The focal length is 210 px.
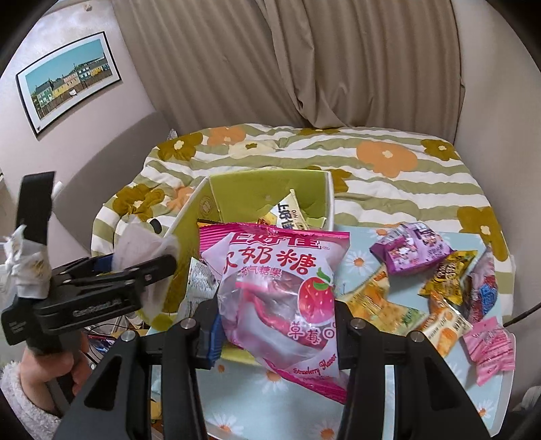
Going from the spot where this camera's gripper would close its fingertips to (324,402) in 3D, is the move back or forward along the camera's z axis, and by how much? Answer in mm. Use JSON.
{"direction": "forward", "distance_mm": 75}

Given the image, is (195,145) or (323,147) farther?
(195,145)

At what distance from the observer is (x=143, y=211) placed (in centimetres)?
88.0

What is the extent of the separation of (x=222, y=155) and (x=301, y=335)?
3.672ft

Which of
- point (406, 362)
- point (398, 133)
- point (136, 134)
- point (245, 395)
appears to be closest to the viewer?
point (406, 362)

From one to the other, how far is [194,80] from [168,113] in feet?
1.128

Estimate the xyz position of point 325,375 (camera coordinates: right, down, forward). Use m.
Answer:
(0.022, 0.059, 0.067)

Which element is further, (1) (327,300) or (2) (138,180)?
(2) (138,180)

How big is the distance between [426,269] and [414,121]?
129.0 cm

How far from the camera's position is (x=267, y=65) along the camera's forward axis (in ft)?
3.201

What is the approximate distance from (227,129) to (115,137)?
780 mm

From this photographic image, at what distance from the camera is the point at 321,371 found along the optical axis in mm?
68

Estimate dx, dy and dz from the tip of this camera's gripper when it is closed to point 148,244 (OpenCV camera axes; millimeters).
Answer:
(-101, -24, 19)

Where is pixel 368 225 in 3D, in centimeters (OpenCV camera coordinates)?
(31.6, -1.4, 61.6)

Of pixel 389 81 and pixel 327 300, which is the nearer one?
pixel 327 300

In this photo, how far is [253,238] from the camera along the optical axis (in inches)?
4.22

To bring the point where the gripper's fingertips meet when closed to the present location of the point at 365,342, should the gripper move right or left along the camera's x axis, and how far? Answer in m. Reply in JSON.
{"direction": "right", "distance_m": 0.033}

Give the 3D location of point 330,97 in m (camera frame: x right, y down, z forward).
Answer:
(0.352, -0.778, 1.005)

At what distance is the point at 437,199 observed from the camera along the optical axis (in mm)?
589

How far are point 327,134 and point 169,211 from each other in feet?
2.876

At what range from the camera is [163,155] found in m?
1.054

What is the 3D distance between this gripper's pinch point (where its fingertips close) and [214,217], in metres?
0.324

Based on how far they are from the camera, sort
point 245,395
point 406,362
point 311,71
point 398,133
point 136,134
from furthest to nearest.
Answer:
point 136,134, point 398,133, point 311,71, point 245,395, point 406,362

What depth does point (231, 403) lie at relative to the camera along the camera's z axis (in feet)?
0.734

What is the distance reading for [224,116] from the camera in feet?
4.318

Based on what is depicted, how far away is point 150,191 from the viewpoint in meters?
0.943

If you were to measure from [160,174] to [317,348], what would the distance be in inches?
45.17
